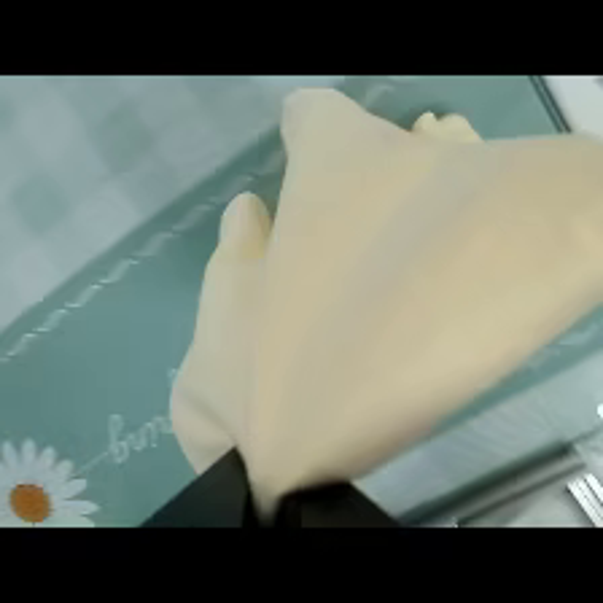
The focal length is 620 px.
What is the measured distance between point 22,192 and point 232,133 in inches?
7.07

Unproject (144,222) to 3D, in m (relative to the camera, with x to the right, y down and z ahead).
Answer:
(-0.093, -0.089, 0.486)

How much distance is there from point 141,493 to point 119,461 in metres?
0.035

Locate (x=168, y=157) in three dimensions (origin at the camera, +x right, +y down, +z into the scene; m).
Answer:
(-0.072, -0.136, 0.472)

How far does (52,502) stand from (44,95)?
1.151ft

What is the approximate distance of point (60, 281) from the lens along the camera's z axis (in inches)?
20.08

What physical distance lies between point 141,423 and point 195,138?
24.0 centimetres

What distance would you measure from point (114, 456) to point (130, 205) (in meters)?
0.218

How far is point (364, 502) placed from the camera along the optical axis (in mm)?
142

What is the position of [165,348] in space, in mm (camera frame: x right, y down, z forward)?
(-79, 11, 508)

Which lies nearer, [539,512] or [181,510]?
[181,510]

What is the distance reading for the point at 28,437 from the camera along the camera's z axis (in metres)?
0.553

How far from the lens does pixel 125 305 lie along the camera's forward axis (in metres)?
0.503

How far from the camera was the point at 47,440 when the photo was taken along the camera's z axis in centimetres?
55.1

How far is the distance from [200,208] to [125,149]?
7.4 cm

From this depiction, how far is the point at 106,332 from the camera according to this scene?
1.681ft

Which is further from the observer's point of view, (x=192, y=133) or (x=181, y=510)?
(x=192, y=133)

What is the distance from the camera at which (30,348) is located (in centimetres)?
53.0

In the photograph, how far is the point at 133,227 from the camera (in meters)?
0.489

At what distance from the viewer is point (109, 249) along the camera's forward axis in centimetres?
49.6
